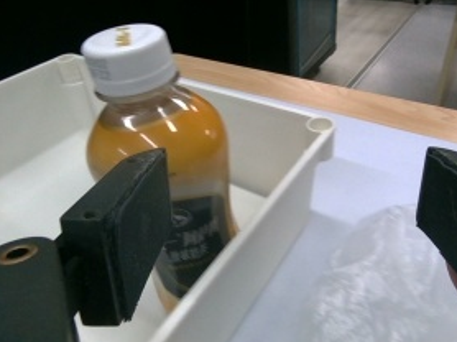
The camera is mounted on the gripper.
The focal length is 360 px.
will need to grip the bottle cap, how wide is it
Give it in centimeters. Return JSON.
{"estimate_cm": 2.9}
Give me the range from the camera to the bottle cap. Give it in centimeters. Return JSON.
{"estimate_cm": 12.2}
